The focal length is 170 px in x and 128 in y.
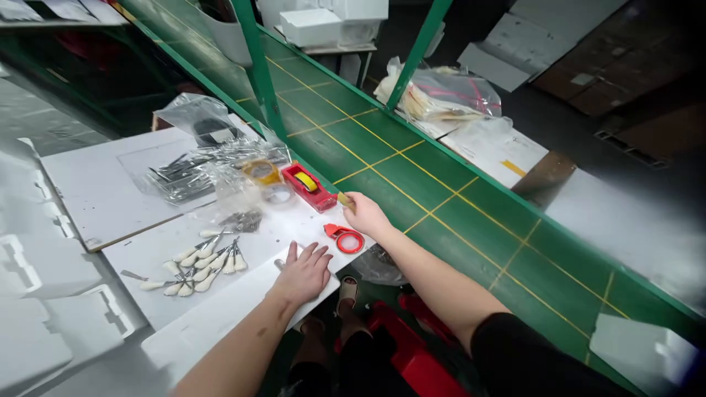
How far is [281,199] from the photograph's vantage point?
578 millimetres

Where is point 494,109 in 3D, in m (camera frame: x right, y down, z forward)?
(0.847, -0.693, 0.999)

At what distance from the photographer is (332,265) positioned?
0.517 meters

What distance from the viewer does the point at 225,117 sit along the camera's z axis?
1.739 feet

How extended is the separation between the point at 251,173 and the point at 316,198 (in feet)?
0.790

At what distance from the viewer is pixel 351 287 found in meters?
1.134

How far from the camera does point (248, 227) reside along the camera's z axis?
53.0cm

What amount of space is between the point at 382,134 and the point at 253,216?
0.848 metres

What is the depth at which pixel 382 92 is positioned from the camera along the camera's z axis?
89.4cm

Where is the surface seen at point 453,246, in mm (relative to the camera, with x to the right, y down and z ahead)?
(392, 246, 650)

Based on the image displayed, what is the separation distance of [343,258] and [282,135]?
574 mm

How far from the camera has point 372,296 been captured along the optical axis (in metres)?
1.158

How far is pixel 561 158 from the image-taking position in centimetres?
175.3

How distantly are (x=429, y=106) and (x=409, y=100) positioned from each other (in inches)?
4.21

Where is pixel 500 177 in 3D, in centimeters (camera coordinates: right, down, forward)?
(79.6, -14.7, 90.4)

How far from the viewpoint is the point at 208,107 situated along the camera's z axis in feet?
1.630
